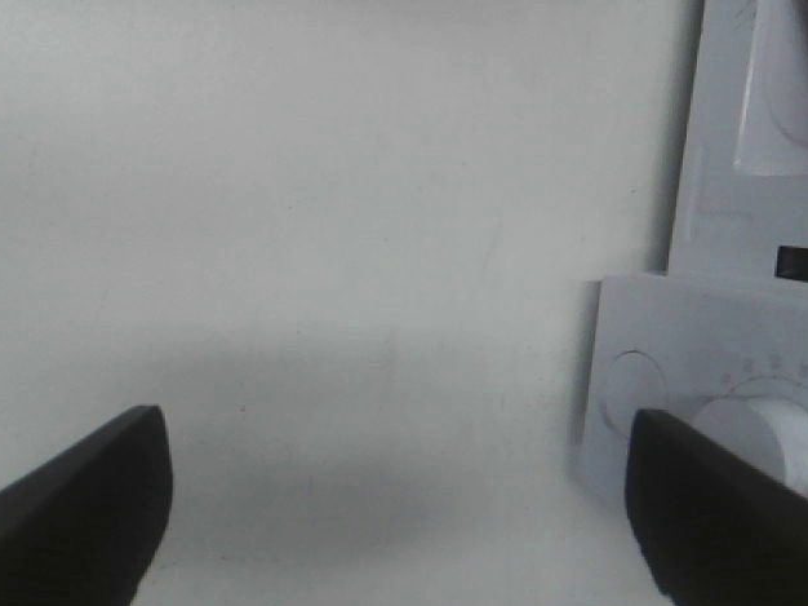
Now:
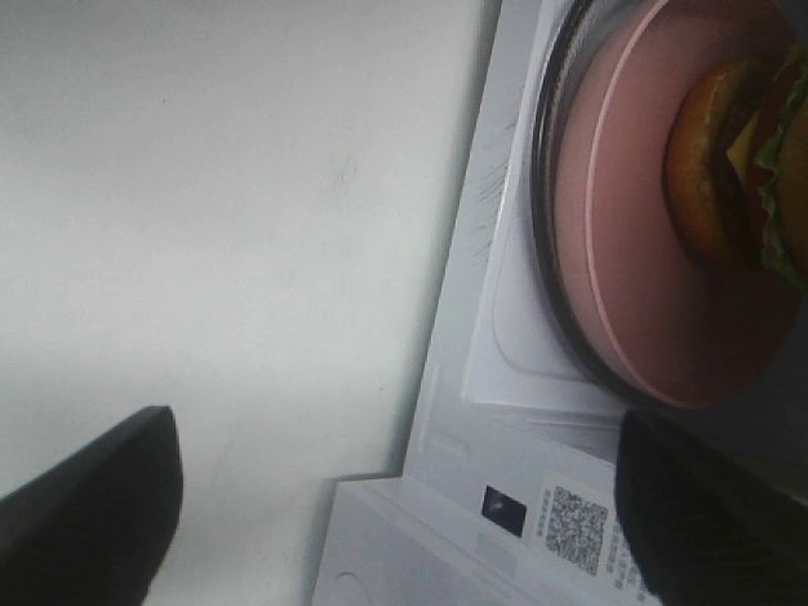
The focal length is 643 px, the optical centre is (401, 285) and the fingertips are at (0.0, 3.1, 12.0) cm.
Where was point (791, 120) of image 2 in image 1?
out of view
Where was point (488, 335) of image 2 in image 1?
[762, 106]
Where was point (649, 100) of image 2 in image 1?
out of view
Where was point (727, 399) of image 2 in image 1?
out of view
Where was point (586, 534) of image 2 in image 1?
out of view
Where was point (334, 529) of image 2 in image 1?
[604, 321]
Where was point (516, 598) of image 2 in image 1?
out of view
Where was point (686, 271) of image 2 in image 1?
out of view
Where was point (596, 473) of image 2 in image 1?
out of view
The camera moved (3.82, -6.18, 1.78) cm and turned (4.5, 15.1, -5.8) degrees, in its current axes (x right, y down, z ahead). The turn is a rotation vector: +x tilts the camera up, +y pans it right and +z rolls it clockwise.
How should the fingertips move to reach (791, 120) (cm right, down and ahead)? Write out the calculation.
Same point in image 1: out of view, so can't triangulate
Depth ≈ 26.9 cm
Right of the camera ≈ 16.1 cm
Down from the camera ≈ -6.8 cm
Offset = (right, down, depth) - fingertips = (16.1, -6.8, 26.9) - (0.0, 3.1, 12.0) = (16.1, -9.9, 14.9) cm
Would the fingertips close on that exact spot? no
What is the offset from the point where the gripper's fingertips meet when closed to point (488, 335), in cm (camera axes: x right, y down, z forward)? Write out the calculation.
Same point in image 1: (762, 106)
Lens distortion: small
Without the rotation = (762, 106) rotated by (-4.5, -15.1, 5.8) degrees = (572, 200)
Shift in y = 200 - 335 = -135 px
Pixels from centre = 200 - 285 = -85 px
Depth = (focal length × move down - pixels from centre × move ahead) / shift = (643 × (-6.18) - (-85) × 1.78) / (-135) = (-3973.74 - (-151.3)) / (-135) = -3822.44 / (-135) = 28.3 cm
Right of the camera = (x - centre x) × depth / focal length = (488 - 401) × 28.3 / 643 = 3.8 cm
Down from the camera = (y - centre y) × depth / focal length = (335 - 285) × 28.3 / 643 = 2.2 cm
Offset = (right, down, depth) - fingertips = (3.8, 2.2, 28.3) - (0.0, 3.1, 12.0) = (3.8, -0.9, 16.3) cm
Would the fingertips close on that exact spot? no
